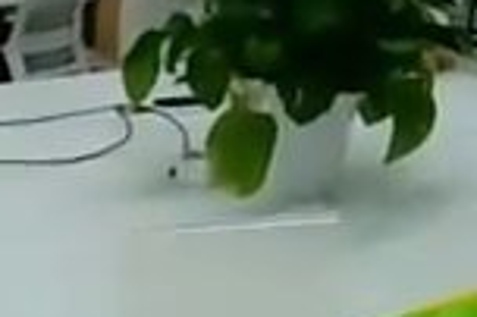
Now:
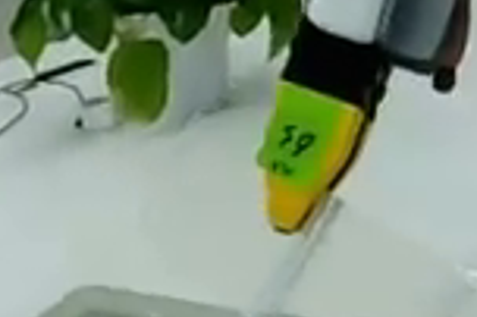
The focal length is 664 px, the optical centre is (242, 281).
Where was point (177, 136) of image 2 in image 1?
[260, 223]
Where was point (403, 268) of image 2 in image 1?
out of view
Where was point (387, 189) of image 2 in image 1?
out of view
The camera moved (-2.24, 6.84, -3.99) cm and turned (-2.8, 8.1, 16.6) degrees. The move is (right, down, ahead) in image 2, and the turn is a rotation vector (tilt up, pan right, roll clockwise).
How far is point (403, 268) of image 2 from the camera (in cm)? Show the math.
Same point in image 1: out of view, so can't triangulate
Depth ≈ 41.4 cm
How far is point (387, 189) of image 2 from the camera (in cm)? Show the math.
Same point in image 1: out of view, so can't triangulate
Depth ≈ 52.3 cm
